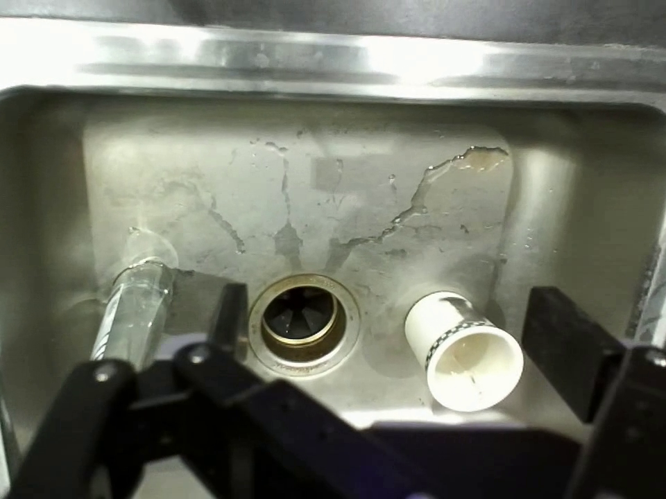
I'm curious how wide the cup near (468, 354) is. Approximately 7.9 cm.
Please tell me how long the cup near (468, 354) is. Around 11.4 cm long.
